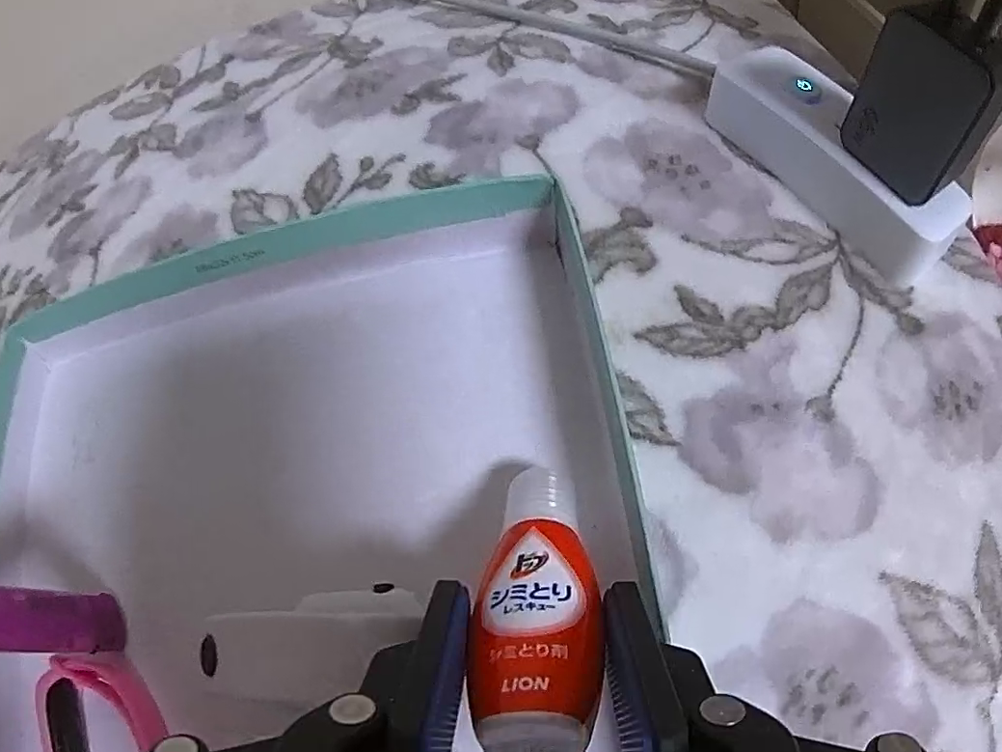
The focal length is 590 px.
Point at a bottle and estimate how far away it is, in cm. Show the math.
Location: (536, 631)
Endpoints: (474, 613), (602, 619)
Span in the image = sqrt((602 - 474)**2 + (619 - 613)**2) = 128 px
Real span ~ 2.5 cm
Distance = focal length * real span / span in the image = 590 * 2.5 / 128 = 11.5 cm
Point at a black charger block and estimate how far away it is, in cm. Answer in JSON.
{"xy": [933, 91], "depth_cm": 12.8}
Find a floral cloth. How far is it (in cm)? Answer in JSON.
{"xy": [874, 553], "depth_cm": 15.5}
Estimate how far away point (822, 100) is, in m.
0.189
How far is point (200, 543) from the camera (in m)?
0.165
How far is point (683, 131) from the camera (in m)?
0.222
